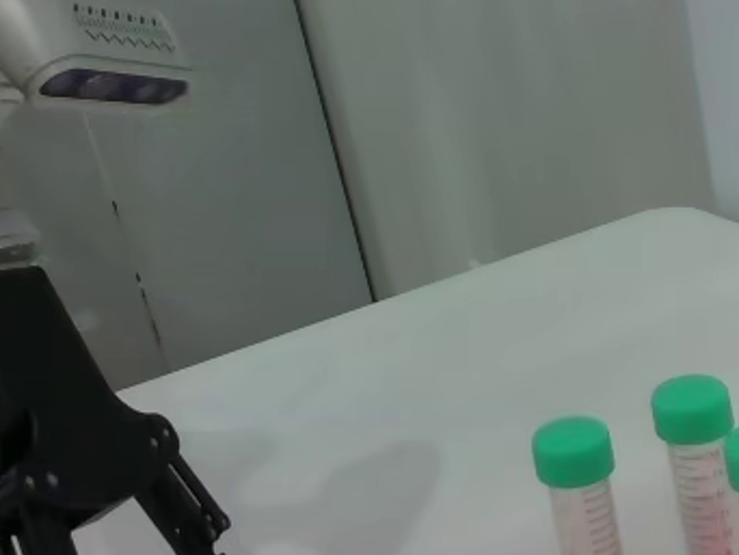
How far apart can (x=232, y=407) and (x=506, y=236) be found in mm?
1008

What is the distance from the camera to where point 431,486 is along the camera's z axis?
0.614m

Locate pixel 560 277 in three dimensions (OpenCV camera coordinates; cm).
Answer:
(12.0, 0.0, 81.6)

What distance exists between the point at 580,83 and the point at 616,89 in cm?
7.9

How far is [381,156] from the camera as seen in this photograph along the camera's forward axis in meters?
2.104

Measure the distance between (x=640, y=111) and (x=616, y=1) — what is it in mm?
109

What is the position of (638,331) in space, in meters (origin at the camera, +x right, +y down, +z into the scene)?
(0.148, 0.030, 0.719)

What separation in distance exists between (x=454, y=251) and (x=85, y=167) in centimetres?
71.4

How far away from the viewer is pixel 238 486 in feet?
2.144

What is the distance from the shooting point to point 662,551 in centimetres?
52.6

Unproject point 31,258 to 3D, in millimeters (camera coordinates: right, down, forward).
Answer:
(-129, -8, 505)

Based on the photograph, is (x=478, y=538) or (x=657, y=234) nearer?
(x=478, y=538)

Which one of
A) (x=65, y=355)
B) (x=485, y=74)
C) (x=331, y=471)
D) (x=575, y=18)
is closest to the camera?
(x=65, y=355)

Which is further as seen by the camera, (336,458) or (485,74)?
(485,74)

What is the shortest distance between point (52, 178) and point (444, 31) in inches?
34.60

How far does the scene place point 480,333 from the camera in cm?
76.1

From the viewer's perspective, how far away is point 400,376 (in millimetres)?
731

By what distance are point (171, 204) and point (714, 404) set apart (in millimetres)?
2020

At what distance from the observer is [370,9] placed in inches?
74.68

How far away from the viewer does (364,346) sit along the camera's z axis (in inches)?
30.73

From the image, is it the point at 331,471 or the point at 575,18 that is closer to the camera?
the point at 331,471

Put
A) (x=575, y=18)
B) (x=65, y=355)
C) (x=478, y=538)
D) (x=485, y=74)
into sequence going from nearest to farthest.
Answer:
(x=65, y=355) < (x=478, y=538) < (x=575, y=18) < (x=485, y=74)

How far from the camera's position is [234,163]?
2.322 m
